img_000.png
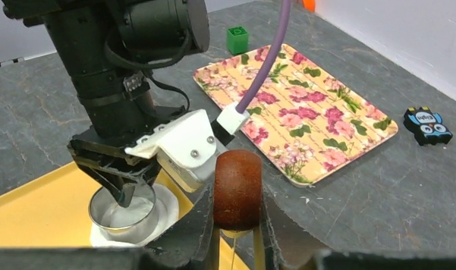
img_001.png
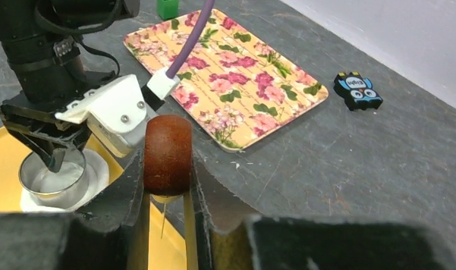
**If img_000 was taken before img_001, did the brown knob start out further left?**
No

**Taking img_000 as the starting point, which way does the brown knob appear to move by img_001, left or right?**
Left

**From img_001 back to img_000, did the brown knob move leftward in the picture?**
No

